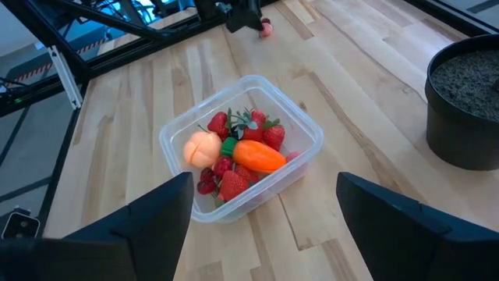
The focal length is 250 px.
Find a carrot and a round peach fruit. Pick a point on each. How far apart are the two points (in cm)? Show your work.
Carrot: at (252, 153), depth ≈ 32.1 cm
Round peach fruit: at (203, 144), depth ≈ 34.2 cm
Difference in the image plane ≈ 6.6 cm
Depth difference = 34.2 − 32.1 = 2.1 cm
Straight-line distance = √(difference in the image plane² + depth difference²) = √(6.6² + 2.1²) = 6.9 cm
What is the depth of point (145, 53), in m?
0.65
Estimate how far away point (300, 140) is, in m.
0.33
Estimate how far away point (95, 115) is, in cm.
54.7
